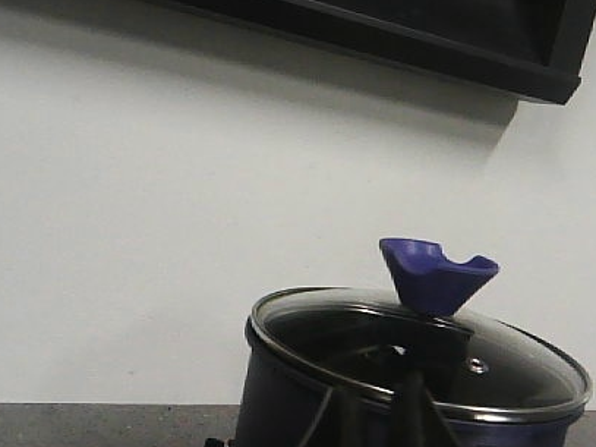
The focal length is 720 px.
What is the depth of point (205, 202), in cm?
56.1
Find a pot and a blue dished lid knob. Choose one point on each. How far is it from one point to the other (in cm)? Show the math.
Pot: at (464, 358), depth ≈ 35.2 cm
Blue dished lid knob: at (432, 283), depth ≈ 34.4 cm
Gap across the image ≈ 4.0 cm
Depth gap = 35.2 - 34.4 = 0.8 cm
Straight-line distance = √(gap across the image² + depth gap²) = √(4.0² + 0.8²) = 4.1 cm
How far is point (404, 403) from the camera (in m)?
0.107
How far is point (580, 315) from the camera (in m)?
0.752
